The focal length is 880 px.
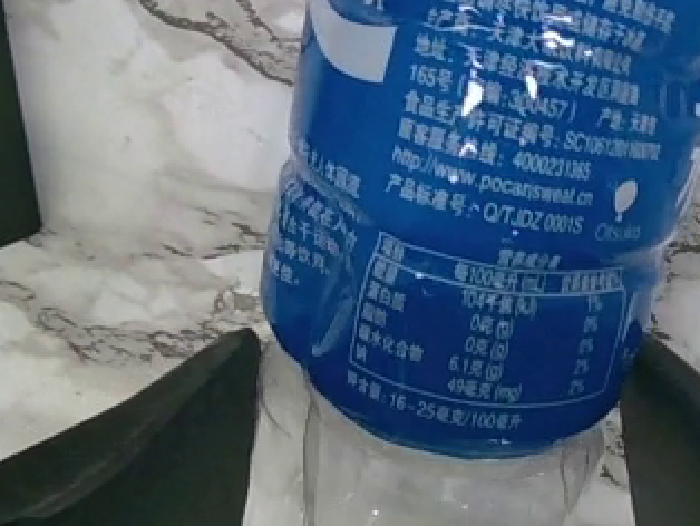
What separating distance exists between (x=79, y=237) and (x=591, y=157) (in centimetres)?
12.2

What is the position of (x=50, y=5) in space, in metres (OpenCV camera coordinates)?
(-0.058, -0.051, 0.180)

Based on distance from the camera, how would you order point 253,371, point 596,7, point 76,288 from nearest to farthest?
point 596,7 < point 253,371 < point 76,288

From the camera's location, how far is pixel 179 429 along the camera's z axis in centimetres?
10.9

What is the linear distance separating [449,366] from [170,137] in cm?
9.2

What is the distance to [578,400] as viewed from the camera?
0.118 metres

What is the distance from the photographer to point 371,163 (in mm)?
110

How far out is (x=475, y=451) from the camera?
4.63 inches

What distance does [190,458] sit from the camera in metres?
0.111

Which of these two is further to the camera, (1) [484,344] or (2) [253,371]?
(2) [253,371]

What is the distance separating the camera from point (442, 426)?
0.376ft

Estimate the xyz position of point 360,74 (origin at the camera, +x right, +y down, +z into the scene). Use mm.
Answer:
(1, -24, 110)

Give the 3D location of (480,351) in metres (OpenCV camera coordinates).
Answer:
(0.017, 0.011, 0.111)

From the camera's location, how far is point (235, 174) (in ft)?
0.587

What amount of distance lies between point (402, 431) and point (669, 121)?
0.177 feet

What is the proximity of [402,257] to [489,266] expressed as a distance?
1.1 centimetres

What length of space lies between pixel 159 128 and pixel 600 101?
0.103 meters

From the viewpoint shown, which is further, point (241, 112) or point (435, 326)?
point (241, 112)

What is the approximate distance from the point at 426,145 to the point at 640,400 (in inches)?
1.86

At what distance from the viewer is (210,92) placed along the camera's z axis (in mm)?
175

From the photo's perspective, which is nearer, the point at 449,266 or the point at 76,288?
the point at 449,266

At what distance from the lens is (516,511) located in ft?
0.586

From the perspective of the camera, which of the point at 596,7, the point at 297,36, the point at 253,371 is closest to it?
the point at 596,7
